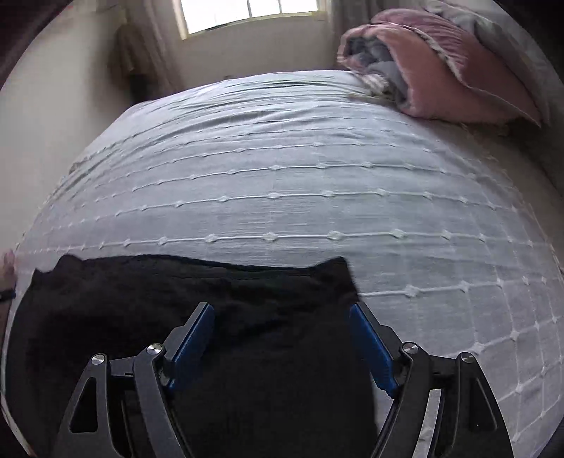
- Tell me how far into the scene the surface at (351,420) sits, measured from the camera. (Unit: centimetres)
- Roughly 10 centimetres from the viewpoint.
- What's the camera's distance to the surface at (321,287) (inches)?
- Approximately 7 inches.
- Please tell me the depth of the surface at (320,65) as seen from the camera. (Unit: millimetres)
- 1462 millimetres, roughly.
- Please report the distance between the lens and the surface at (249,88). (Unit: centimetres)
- Around 60 centimetres.
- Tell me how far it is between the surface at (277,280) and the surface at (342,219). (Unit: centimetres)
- The distance is about 9 centimetres.
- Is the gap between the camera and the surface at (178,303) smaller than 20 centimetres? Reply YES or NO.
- YES
